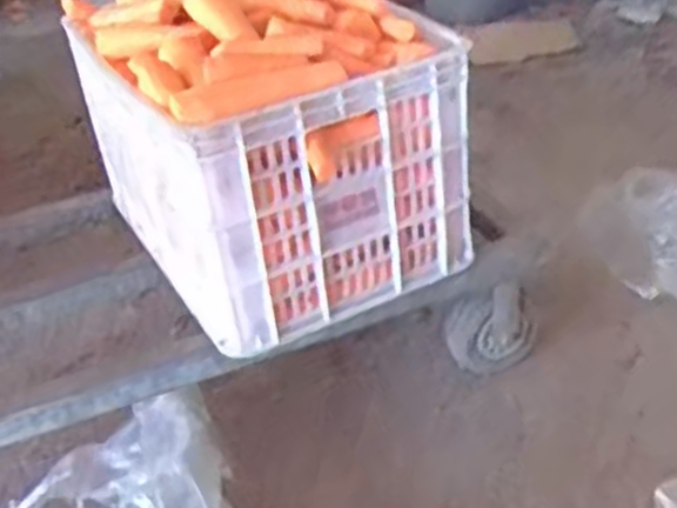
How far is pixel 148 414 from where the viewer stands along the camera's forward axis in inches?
43.47

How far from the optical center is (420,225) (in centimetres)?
102.9

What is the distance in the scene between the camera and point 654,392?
1.182 m

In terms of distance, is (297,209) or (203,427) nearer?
(297,209)

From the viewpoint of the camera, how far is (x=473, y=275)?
1.102 metres

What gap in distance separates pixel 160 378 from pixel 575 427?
20.21 inches

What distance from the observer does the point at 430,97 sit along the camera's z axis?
95.3cm

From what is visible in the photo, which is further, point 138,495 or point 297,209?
point 138,495

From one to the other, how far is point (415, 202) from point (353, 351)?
34.6cm

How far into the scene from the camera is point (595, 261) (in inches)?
53.46

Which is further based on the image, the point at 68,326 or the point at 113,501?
the point at 68,326

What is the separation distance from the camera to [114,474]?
1.040 m

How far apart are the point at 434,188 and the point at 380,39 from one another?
17.7 cm

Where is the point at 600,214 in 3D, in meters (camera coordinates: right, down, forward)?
(0.405, -0.061, 1.378)

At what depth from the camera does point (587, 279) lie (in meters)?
1.337

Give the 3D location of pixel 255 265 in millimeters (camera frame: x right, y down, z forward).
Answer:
(-88, 12, 951)

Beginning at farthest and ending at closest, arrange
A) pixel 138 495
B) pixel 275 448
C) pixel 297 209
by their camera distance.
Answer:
pixel 275 448 > pixel 138 495 > pixel 297 209

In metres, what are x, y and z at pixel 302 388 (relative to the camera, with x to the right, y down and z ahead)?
(-0.050, 0.188, 1.260)

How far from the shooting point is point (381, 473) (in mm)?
1131

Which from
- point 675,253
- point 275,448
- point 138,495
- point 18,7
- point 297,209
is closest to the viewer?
point 297,209

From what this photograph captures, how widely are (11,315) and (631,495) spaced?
2.574 ft

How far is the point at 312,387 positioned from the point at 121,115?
0.457 metres

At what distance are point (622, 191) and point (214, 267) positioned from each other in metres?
0.693
